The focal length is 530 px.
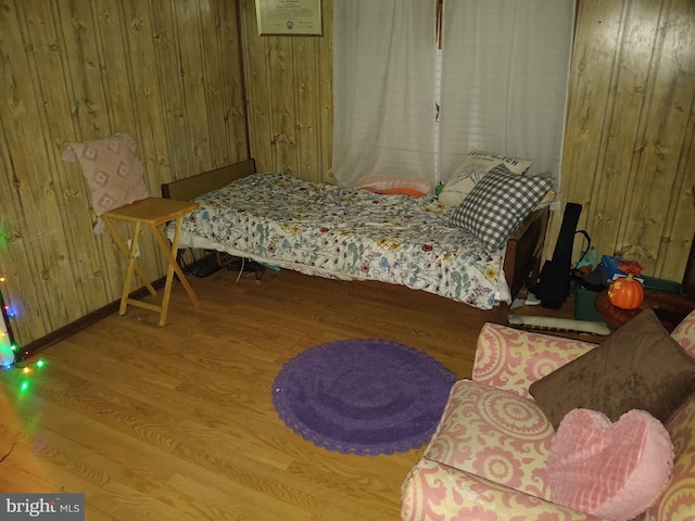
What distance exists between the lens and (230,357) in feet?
9.81

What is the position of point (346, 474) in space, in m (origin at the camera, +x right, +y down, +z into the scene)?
(0.00, 0.89, 2.18)

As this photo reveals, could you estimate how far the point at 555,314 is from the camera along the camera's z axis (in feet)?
11.3

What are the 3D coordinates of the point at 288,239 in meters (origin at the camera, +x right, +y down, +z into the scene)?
(-0.39, -0.14, 3.45)

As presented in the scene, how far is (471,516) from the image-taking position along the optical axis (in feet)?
4.18

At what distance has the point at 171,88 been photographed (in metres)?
3.72

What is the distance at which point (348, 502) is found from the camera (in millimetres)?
2049

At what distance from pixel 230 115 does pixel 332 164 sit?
0.94 metres

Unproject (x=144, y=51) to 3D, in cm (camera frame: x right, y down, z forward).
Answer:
(-134, -138, 348)

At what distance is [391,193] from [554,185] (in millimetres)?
1172

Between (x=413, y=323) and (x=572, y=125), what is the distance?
5.57 feet

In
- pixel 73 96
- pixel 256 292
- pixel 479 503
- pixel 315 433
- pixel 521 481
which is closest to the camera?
pixel 479 503

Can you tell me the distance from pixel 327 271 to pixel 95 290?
150 centimetres

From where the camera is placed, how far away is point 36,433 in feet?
7.89

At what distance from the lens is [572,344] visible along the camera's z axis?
191 centimetres

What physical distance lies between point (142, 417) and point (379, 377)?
119 centimetres

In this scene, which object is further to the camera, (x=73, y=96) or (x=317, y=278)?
(x=317, y=278)

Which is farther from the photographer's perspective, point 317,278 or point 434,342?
point 317,278

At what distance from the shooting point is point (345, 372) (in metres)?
2.84

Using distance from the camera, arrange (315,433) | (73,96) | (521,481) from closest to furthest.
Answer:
(521,481) < (315,433) < (73,96)

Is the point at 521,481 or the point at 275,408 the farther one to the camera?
the point at 275,408

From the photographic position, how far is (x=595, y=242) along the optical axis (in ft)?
12.1

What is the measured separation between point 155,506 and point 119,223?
81.3 inches
